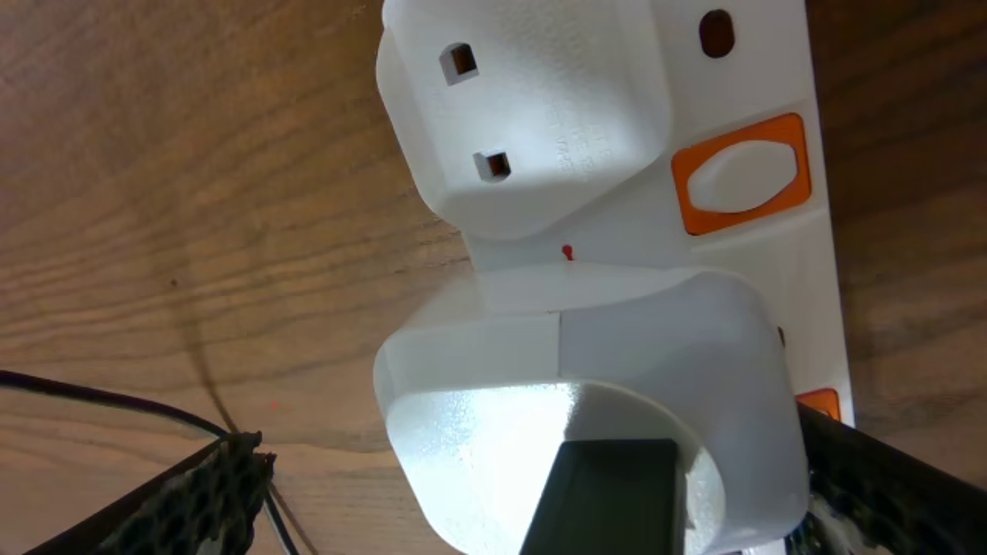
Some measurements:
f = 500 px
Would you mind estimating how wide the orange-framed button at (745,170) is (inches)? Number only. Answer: 0.6
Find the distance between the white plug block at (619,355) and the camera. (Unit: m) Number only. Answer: 0.069
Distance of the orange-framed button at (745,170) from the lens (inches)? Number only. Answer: 3.2
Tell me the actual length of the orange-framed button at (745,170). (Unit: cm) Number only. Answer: 2.1
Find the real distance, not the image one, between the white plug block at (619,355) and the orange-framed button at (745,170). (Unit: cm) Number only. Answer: 4.0
